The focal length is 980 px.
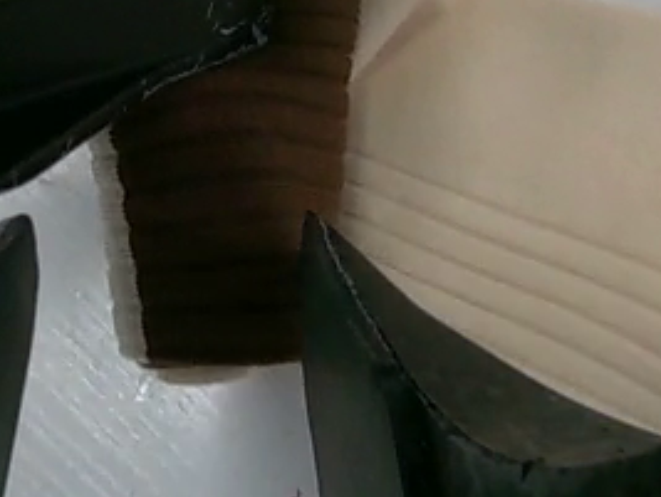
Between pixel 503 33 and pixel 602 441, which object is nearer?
pixel 602 441

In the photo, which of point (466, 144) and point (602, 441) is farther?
point (466, 144)

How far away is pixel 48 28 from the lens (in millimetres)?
124

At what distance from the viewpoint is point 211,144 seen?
0.160m

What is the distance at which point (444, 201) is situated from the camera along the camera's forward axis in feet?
0.606

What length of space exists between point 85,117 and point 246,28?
0.137 feet

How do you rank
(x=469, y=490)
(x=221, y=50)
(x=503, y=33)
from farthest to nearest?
1. (x=503, y=33)
2. (x=221, y=50)
3. (x=469, y=490)

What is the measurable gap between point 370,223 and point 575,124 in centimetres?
4.1

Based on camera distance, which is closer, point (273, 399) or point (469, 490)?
point (469, 490)

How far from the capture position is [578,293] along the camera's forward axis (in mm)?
180

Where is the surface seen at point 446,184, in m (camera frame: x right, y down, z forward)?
(0.021, -0.012, 0.184)

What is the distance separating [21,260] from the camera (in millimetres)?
134

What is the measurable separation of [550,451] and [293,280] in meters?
0.101

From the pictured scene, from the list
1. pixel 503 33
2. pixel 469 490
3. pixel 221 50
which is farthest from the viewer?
pixel 503 33

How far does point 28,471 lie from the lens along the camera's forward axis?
0.203 metres

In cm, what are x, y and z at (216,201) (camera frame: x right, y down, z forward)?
(-1.9, -0.8, 16.3)

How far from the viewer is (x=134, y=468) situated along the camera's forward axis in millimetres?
198

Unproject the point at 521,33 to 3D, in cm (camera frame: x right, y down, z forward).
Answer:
(3.5, -4.0, 18.1)

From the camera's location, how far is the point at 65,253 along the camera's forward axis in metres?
0.200

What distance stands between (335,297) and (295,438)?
0.082 meters

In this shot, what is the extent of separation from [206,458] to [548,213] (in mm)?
80

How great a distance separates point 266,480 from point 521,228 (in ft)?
0.222

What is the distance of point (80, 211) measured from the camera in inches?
7.86
